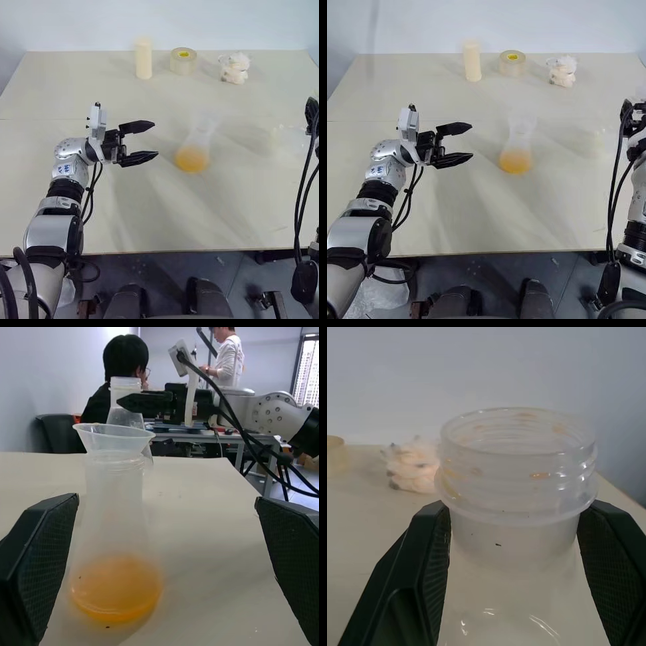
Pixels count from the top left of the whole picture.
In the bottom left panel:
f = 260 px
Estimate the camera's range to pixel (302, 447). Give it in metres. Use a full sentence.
The camera sees pixel (302, 447) at a depth of 0.332 metres.

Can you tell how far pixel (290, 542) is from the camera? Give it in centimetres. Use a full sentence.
Pixel (290, 542) appears at a camera distance of 7.9 centimetres.

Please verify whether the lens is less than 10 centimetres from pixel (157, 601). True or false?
False

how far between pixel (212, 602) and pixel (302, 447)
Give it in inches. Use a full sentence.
From pixel (212, 602) to pixel (302, 447) it is 8.9 inches.

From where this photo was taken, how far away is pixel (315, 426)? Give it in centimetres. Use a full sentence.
The camera is separated from pixel (315, 426) by 31.4 centimetres.

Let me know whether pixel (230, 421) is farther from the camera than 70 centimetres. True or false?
False

